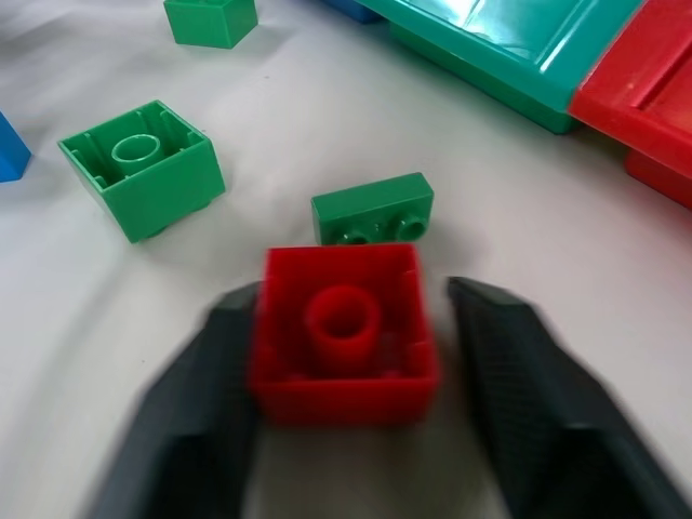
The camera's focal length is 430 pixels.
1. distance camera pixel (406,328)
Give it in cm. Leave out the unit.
9.4
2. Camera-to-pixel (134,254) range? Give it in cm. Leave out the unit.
12.8
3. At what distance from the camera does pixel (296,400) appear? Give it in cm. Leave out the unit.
7.9
